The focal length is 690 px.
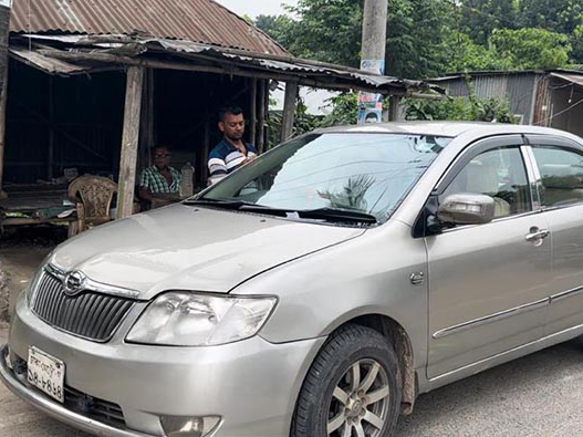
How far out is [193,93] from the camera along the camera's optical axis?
35.9 feet

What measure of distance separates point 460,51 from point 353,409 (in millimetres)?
22853

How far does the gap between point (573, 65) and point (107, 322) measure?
28.8 meters

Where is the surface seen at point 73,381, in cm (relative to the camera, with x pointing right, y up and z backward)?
(-91, -68, -289)

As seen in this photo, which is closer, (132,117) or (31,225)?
(132,117)

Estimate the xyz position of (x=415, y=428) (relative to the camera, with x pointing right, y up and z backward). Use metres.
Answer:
(0.69, -1.17, -3.81)

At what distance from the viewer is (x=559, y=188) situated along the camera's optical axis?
4.56 meters

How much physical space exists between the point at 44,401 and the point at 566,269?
3167 mm

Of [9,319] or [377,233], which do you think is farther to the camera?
[9,319]

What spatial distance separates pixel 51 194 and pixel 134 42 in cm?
385

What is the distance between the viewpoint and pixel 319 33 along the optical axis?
737 inches

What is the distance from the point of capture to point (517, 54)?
95.0 ft

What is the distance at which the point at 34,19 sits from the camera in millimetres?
7958

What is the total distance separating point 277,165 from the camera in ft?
14.4

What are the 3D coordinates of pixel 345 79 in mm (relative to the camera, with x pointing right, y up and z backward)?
(619, 1590, -7827)

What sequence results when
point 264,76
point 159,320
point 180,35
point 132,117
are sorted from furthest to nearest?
1. point 180,35
2. point 264,76
3. point 132,117
4. point 159,320

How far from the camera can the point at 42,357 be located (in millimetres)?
3065

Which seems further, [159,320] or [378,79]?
[378,79]

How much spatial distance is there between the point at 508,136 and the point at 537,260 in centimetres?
81

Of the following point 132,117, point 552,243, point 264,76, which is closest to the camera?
point 552,243

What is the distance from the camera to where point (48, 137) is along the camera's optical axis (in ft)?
32.7

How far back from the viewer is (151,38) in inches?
245

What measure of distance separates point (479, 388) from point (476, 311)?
3.13 ft
